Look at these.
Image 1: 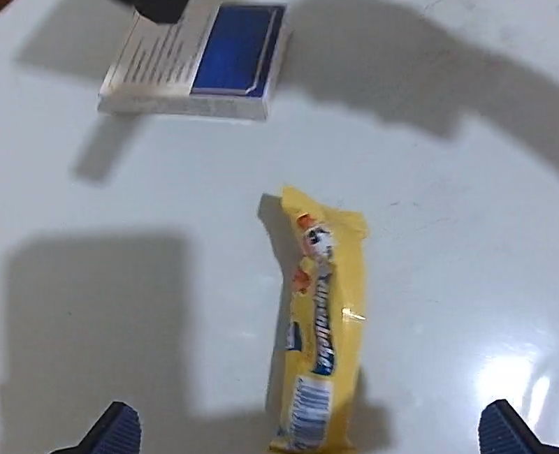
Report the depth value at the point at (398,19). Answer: 21.2 cm
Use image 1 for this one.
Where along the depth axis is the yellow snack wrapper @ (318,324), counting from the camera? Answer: 14.7 cm
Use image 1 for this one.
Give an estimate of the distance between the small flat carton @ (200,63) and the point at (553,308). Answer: 19.8 cm
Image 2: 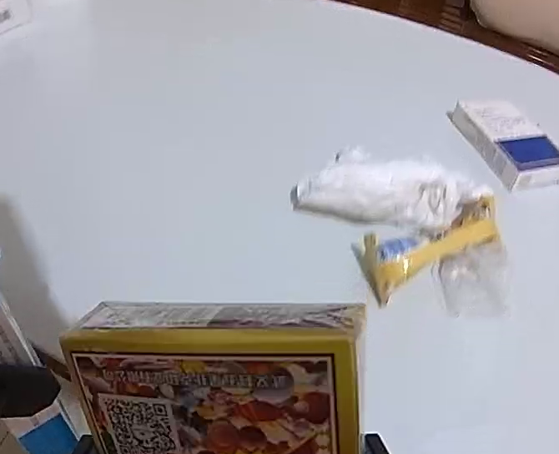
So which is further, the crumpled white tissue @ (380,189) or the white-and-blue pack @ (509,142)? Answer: the white-and-blue pack
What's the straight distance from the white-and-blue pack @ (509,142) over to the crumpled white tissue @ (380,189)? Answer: 13.5 cm
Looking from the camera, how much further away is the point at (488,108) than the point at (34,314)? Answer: 11.8 cm
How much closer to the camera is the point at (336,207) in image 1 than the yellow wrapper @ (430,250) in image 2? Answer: 9.0 cm
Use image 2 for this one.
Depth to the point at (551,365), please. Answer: 25.8 cm
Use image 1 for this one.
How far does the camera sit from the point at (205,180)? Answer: 19.5 cm
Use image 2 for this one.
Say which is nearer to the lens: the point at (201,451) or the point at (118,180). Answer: the point at (201,451)
